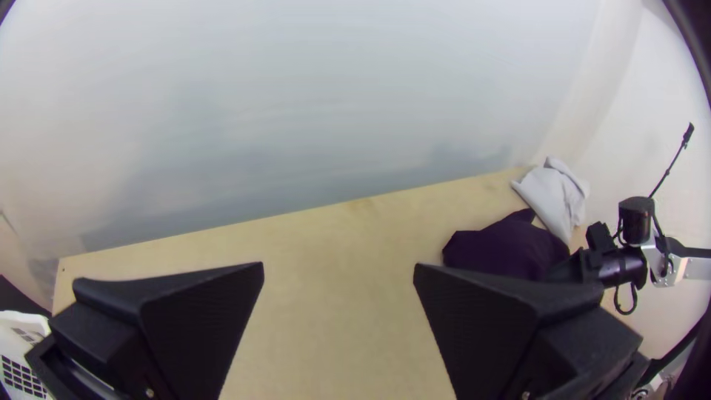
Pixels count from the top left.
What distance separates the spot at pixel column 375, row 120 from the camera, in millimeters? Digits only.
472

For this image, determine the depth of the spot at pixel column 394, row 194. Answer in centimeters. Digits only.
44.2

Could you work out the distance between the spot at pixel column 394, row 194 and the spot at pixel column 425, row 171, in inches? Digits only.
9.9

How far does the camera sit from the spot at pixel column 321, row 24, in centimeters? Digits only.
30.3

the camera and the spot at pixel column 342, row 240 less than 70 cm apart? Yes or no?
Yes.

